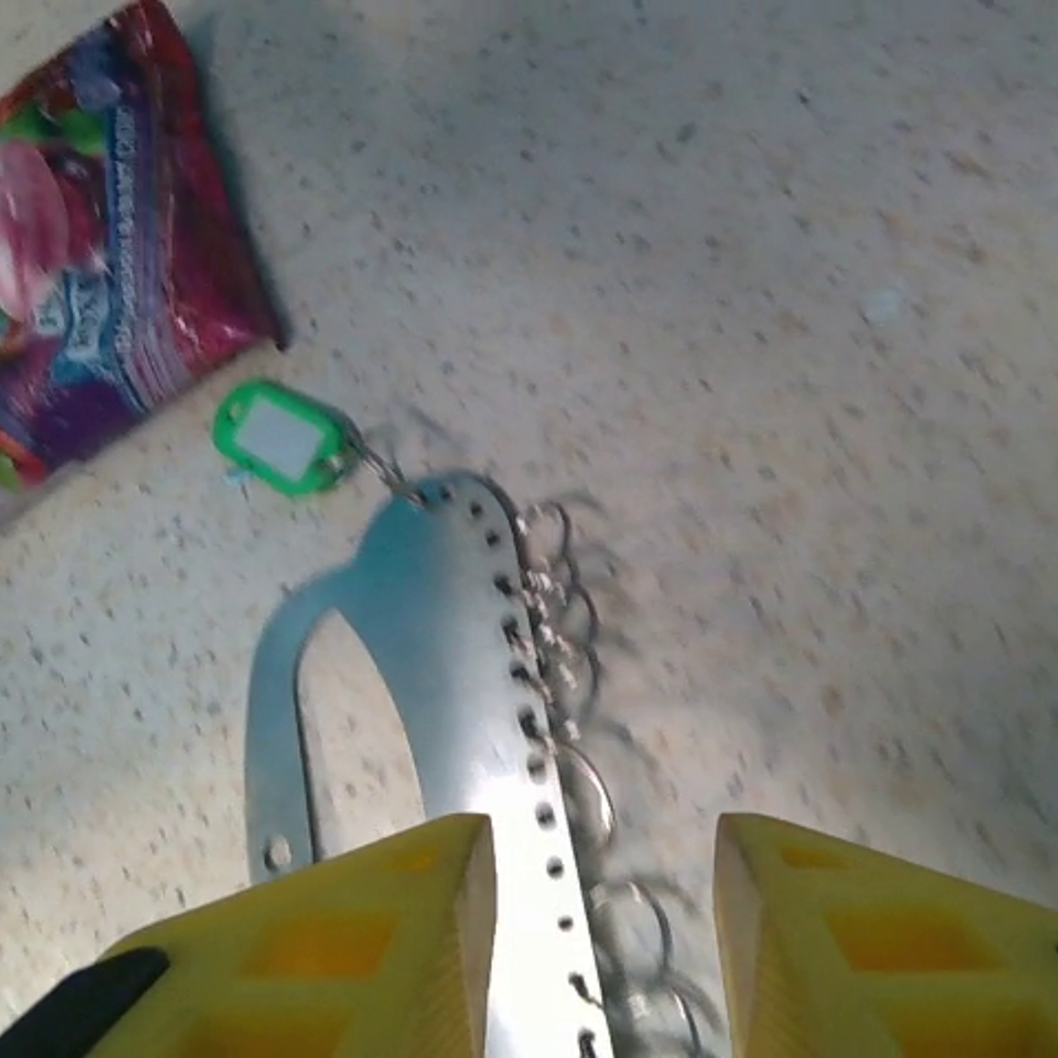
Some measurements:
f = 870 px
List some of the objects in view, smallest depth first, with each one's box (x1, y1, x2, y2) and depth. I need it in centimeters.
metal key holder: [216, 381, 701, 1058]; 19.4 cm
gray metal object: [245, 474, 613, 1058]; 19.8 cm
green key tag: [212, 379, 359, 498]; 21.6 cm

